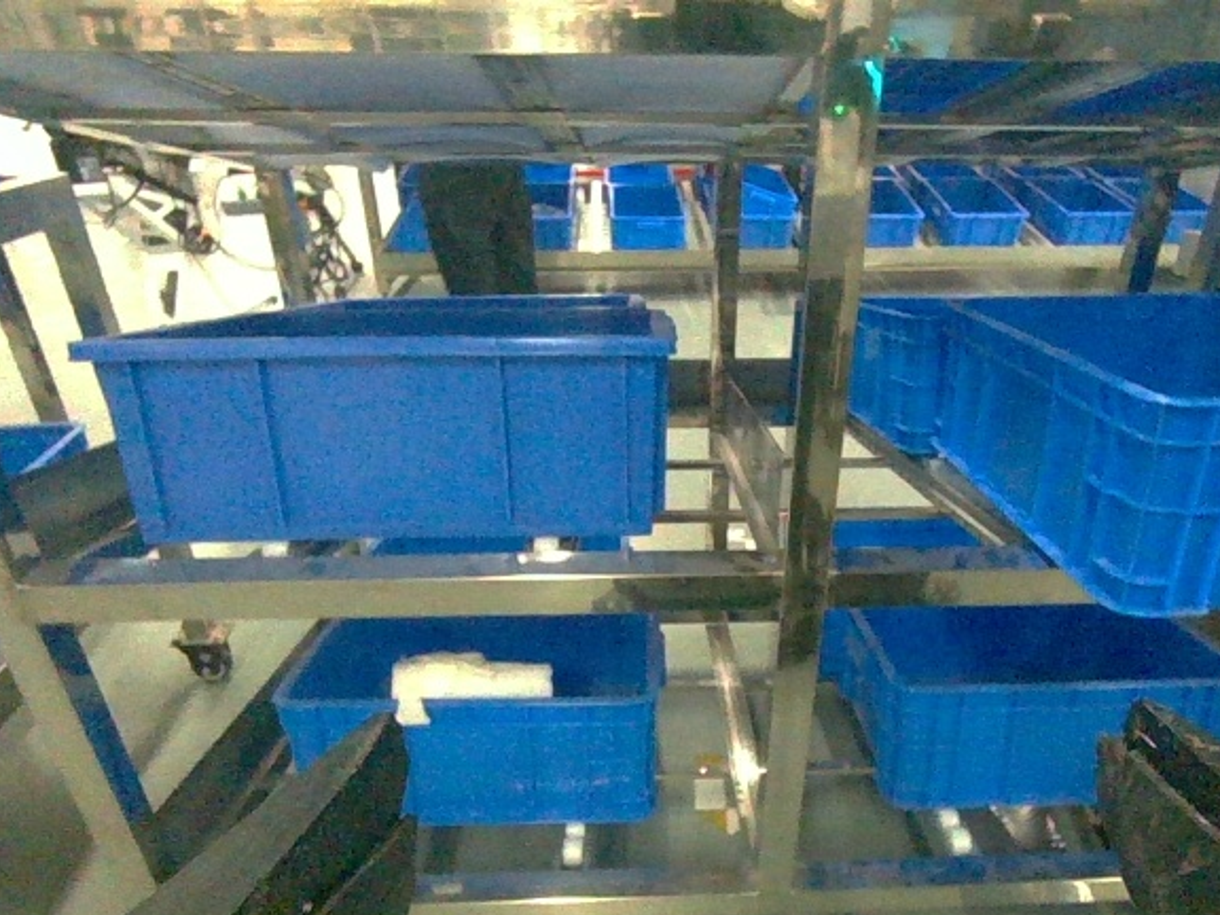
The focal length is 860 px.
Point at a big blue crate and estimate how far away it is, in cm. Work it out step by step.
Position in the image: (365, 418)
Endpoints: (114, 424), (665, 414)
Apparent size = √((665 − 114)² + (424 − 414)²) = 551 px
Real size ≈ 44.8 cm
Distance from the camera = focal length × real size / apparent size = 860 × 44.8 / 551 = 69.9 cm
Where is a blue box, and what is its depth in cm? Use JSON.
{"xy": [1161, 435], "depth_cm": 55.9}
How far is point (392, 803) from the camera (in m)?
0.10
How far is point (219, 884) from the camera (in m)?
0.07
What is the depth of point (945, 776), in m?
1.01
